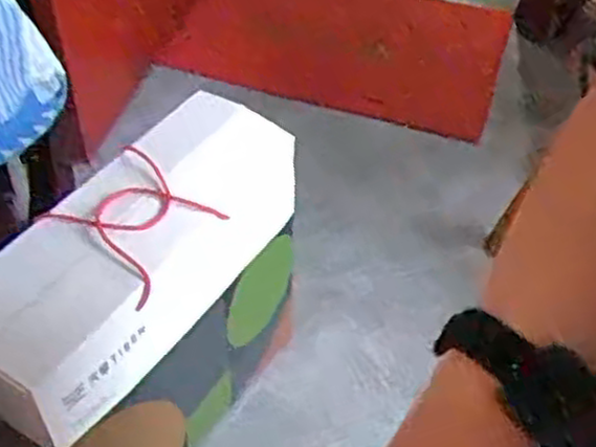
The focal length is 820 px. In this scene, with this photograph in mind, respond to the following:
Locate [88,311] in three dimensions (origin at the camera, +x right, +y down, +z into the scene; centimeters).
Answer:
(-21.2, 8.9, 83.6)

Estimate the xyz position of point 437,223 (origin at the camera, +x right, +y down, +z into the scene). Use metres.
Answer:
(0.249, 0.000, 1.454)

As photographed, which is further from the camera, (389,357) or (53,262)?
(389,357)

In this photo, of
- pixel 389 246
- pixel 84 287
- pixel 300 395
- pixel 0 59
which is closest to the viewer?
pixel 84 287

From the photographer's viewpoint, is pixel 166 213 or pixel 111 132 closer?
pixel 166 213

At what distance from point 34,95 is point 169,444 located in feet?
1.788

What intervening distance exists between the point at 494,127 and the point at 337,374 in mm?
554

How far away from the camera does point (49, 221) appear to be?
3.010ft

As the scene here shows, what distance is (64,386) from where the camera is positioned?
2.716ft

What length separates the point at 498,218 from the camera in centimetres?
145.4

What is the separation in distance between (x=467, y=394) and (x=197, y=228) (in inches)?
24.25

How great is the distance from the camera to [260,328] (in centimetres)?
130.2

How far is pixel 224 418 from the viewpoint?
1221mm

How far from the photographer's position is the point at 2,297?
848 mm

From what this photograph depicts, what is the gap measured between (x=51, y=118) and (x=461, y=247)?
2.339 ft

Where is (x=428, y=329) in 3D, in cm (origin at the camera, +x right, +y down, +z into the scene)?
(22.1, 17.8, 136.7)

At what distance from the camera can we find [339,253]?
1415 mm

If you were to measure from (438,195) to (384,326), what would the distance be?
0.913 feet

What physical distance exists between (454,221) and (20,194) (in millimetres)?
725

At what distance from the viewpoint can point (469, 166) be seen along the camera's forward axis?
150.6 cm

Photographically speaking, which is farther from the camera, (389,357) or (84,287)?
(389,357)

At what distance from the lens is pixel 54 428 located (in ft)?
2.762

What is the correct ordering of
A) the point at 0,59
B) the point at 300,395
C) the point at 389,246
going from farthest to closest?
the point at 389,246, the point at 300,395, the point at 0,59
